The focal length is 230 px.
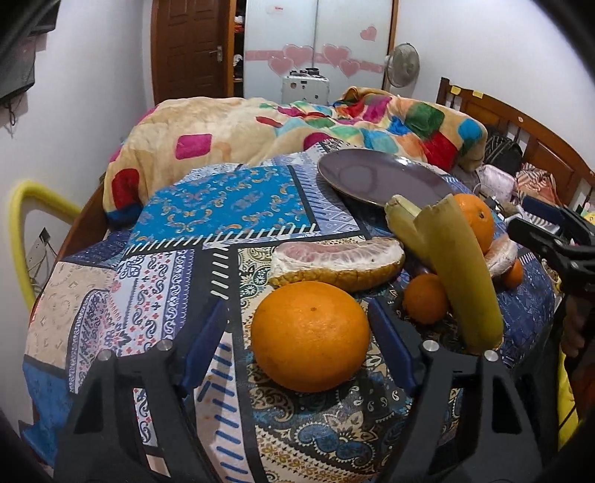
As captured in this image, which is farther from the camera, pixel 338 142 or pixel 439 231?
pixel 338 142

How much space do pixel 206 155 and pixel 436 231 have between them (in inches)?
19.30

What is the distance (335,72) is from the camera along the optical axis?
167.6 centimetres

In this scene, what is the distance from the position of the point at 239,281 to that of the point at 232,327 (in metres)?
0.041

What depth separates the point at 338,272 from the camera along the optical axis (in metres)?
0.154

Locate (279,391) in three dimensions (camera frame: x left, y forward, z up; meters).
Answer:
(0.011, 0.108, -0.085)

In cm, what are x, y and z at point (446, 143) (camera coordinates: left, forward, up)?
(-47.5, 57.1, 30.9)

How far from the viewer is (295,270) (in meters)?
0.161

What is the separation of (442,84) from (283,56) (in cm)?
133.2

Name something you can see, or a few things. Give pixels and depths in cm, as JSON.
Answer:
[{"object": "round orange fruit", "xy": [311, 336], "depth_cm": 8.9}, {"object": "soft patterned quilt", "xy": [231, 201], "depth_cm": 25.3}]

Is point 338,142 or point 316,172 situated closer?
point 316,172

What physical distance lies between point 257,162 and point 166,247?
0.330 metres

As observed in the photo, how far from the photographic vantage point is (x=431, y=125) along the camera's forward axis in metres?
0.620

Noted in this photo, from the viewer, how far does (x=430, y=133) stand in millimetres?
635

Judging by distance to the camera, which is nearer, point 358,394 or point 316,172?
point 358,394

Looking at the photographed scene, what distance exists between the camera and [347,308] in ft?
0.330

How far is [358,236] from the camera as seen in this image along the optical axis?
0.705ft

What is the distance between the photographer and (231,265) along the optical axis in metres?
0.181
